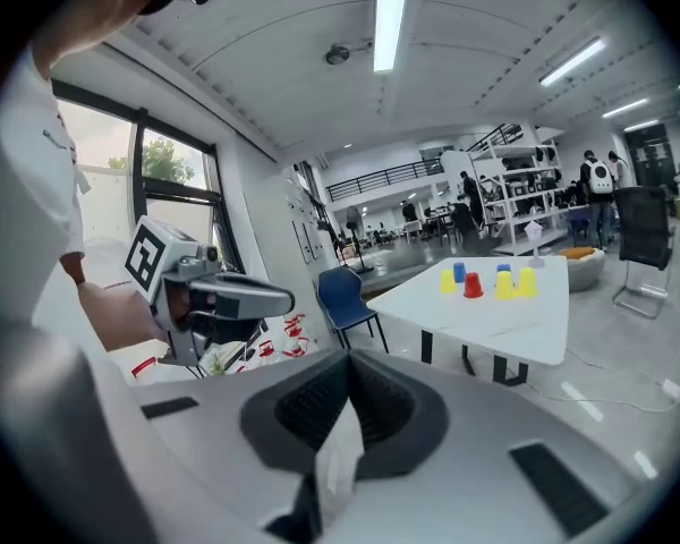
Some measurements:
Between the point at (287, 117) and the point at (347, 143), the lens is nearest to the point at (287, 117).
The estimated depth of the point at (292, 279) from the camera is 5 ft.
In this image, the depth of the point at (249, 230) is roughly 5 ft.
The camera depth at the point at (290, 161) is 9 ft.
The camera depth at the point at (271, 272) is 6 ft.
